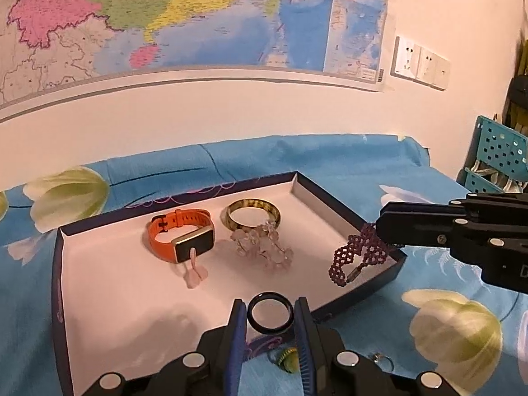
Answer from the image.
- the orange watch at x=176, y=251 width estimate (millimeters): 64
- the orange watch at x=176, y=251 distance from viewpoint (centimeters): 23.7
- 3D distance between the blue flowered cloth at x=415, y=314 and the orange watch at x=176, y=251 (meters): 0.226
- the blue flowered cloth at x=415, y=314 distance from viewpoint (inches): 8.9
